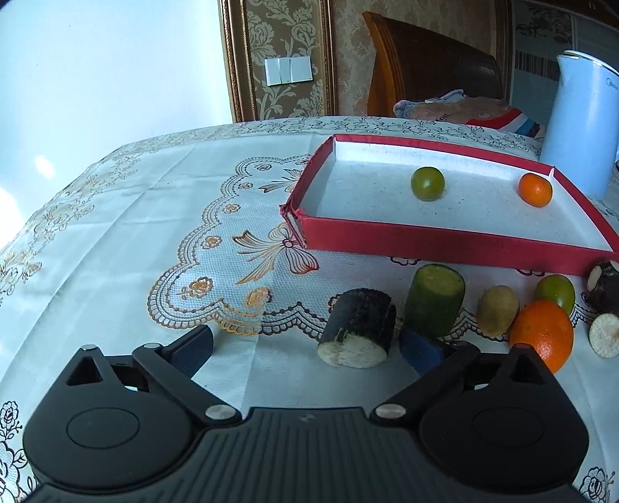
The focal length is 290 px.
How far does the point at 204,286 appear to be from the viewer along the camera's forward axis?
0.192 meters

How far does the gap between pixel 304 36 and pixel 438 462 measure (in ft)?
3.387

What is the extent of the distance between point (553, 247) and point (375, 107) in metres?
1.119

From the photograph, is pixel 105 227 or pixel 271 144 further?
pixel 271 144

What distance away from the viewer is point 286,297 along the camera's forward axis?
0.180 meters

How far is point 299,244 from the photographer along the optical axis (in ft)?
0.698

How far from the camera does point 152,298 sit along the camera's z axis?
0.184 metres

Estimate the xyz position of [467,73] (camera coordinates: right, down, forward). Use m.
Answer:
(1.022, -1.168, 1.354)

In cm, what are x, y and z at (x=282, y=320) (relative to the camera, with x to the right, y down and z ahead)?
(-1.4, 3.7, 16.6)

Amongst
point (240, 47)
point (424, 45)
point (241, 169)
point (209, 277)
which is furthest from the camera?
point (424, 45)

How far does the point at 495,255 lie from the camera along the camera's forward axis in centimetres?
17.6

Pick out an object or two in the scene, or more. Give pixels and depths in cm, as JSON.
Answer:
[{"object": "bench cloth", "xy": [128, 217], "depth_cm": 27.8}]

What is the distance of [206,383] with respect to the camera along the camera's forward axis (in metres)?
0.135

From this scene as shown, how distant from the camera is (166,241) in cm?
23.6

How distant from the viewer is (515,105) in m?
2.375

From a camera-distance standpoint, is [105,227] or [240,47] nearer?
[105,227]

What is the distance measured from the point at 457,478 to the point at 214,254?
8.36 inches

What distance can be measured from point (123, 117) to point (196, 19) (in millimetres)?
341
